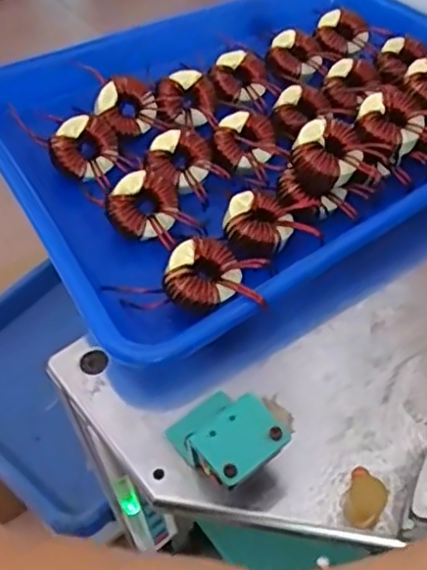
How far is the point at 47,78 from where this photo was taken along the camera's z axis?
1.453 ft

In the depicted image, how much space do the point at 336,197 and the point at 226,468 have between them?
0.18 metres

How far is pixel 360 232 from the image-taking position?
0.36m

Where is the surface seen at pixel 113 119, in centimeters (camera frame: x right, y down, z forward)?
(-6.4, -10.5, 43.4)

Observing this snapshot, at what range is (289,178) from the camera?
1.278 feet

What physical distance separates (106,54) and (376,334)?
0.27 metres

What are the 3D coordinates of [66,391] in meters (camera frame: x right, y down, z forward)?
(-0.076, 0.054, 0.356)

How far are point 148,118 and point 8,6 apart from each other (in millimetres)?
2330

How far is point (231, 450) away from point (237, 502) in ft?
0.14

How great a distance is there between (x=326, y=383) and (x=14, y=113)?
0.842ft

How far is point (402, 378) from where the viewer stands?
13.34 inches

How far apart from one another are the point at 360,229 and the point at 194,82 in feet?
0.54

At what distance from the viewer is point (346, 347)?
354 mm

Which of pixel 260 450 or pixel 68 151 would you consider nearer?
pixel 260 450

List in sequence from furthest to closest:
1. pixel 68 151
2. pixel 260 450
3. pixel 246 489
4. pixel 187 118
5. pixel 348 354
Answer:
pixel 187 118, pixel 68 151, pixel 348 354, pixel 246 489, pixel 260 450

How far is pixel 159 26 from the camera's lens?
483 mm

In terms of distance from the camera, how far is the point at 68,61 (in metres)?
0.46

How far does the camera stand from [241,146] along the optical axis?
42.2 cm

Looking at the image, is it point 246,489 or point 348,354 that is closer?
point 246,489

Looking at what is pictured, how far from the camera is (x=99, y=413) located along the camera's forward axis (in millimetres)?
342

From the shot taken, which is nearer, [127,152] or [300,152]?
[300,152]

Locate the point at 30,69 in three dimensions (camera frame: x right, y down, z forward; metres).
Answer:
(-0.118, -0.140, 0.443)

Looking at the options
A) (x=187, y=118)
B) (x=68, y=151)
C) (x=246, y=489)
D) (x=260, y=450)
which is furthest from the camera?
(x=187, y=118)
